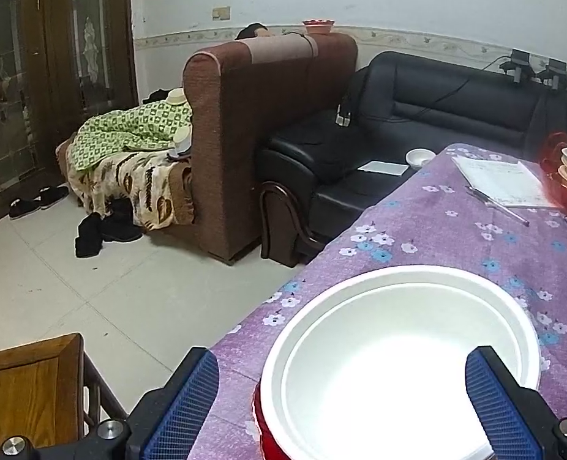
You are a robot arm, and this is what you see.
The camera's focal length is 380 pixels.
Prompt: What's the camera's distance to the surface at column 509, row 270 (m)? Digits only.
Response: 0.405

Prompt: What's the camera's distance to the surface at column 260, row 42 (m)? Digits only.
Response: 1.344

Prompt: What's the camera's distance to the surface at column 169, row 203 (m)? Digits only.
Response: 1.661

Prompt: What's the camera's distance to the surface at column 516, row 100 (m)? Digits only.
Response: 1.304

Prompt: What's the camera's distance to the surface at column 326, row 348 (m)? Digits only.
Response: 0.229

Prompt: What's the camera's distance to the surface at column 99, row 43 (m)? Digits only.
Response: 2.625

